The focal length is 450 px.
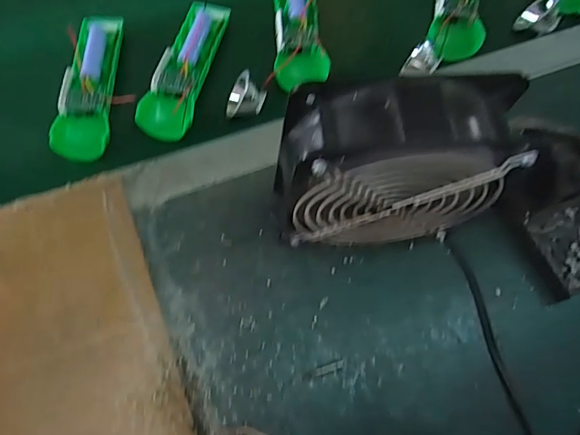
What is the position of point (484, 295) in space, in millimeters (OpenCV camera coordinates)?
(152, 63, 379)

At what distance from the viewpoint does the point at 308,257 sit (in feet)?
1.24

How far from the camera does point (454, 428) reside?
0.34 m

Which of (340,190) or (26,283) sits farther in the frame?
(26,283)

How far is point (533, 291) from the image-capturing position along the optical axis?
378mm

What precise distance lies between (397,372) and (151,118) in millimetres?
297

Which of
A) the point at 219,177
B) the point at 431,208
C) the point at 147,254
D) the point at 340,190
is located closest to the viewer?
the point at 340,190

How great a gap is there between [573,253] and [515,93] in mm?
169

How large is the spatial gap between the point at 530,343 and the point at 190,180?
0.986 feet

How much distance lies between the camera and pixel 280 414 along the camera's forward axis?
1.086 ft

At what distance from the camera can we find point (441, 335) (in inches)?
14.44

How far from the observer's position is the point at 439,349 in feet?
1.19

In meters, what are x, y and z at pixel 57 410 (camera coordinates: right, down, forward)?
(-0.171, 0.142, 0.310)

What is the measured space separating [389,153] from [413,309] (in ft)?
0.53

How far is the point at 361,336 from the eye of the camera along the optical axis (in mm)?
360

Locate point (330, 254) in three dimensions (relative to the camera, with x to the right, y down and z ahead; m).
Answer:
(0.031, 0.031, 0.383)

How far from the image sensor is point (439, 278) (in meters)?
0.38

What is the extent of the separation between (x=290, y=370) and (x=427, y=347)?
0.11 metres

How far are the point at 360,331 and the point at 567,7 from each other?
0.37m

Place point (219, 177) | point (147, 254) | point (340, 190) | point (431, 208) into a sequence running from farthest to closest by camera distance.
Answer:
1. point (219, 177)
2. point (147, 254)
3. point (431, 208)
4. point (340, 190)

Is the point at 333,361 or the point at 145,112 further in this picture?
the point at 145,112

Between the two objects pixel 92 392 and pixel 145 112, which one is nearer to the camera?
pixel 92 392

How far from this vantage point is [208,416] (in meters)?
0.32
